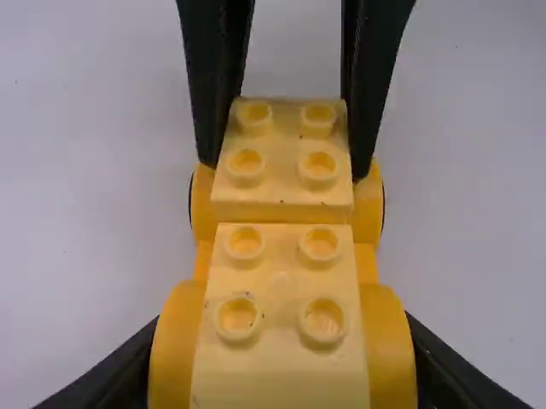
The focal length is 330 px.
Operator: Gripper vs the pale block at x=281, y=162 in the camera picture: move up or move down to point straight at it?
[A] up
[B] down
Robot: [A]
